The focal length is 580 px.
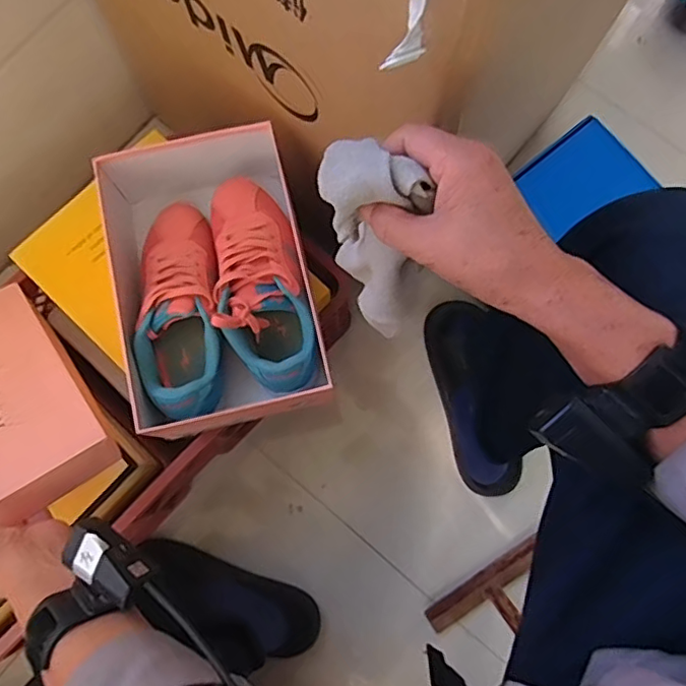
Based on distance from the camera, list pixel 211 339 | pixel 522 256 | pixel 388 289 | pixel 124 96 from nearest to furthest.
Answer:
pixel 522 256, pixel 388 289, pixel 211 339, pixel 124 96

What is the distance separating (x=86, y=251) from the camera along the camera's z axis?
2.204ft

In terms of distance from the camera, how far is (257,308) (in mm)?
547

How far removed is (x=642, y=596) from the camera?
1.327 feet

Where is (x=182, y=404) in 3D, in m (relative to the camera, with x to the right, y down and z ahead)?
(-0.152, 0.058, 0.545)

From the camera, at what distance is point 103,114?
868mm

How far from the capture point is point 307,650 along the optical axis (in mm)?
768

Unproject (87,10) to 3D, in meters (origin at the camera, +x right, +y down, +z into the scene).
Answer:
(-0.350, -0.457, 0.791)

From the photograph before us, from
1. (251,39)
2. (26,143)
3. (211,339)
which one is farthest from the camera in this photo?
(26,143)

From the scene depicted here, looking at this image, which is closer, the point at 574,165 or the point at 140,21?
the point at 140,21

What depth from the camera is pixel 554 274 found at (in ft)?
1.044

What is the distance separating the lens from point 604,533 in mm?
421

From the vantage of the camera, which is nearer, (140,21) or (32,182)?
(140,21)

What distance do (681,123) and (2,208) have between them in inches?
40.85

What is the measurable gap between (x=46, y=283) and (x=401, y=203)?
19.07 inches

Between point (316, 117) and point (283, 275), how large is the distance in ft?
0.493

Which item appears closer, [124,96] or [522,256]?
[522,256]

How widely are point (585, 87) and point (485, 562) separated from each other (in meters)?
0.746

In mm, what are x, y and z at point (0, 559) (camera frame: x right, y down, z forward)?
(-256, 162, 432)

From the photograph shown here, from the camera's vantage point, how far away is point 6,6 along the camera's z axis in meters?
0.725

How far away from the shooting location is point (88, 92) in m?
0.841

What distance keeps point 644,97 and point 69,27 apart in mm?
867

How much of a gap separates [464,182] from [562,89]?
24.73 inches
